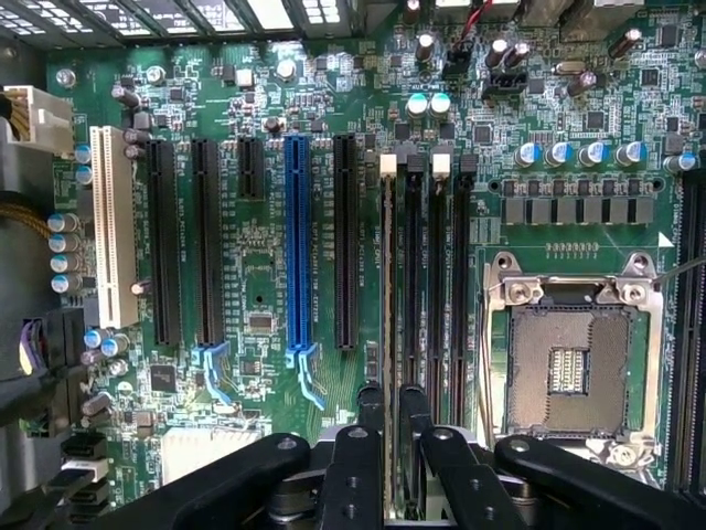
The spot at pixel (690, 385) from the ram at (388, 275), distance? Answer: About 5.3in.
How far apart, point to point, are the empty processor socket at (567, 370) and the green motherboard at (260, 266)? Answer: About 5.6in.
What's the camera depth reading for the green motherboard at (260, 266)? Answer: About 7.7in.
